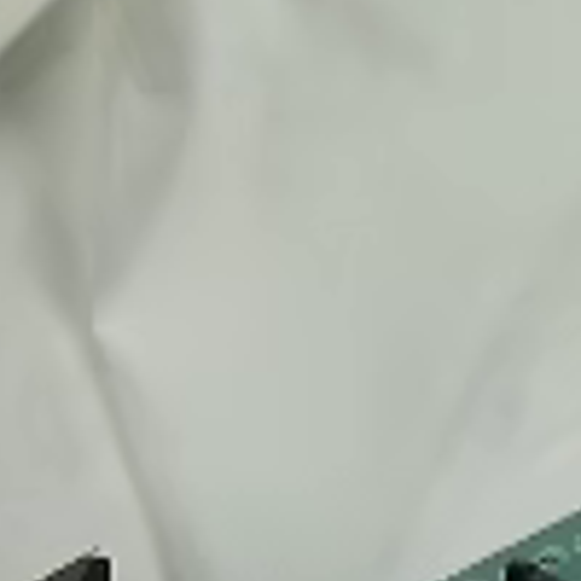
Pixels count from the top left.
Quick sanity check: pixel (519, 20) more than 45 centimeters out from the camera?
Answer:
No
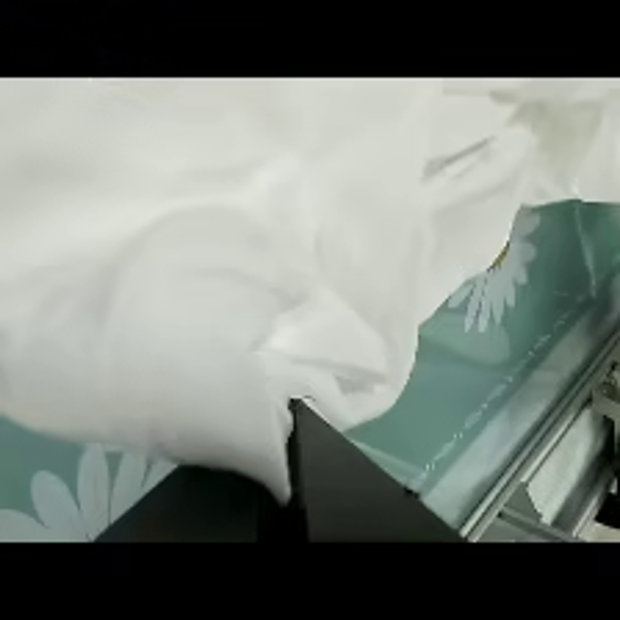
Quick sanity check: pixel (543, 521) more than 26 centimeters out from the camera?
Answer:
Yes
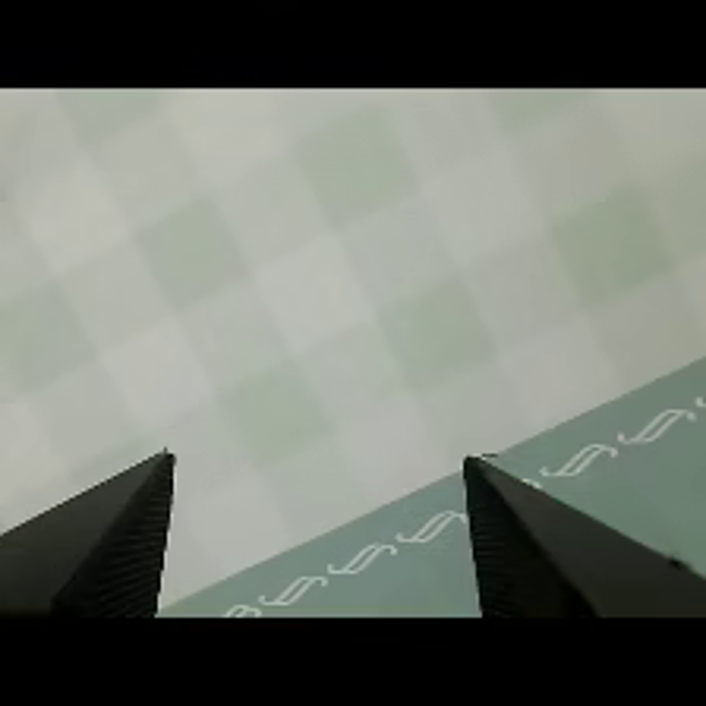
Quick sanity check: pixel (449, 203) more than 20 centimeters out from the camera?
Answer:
Yes
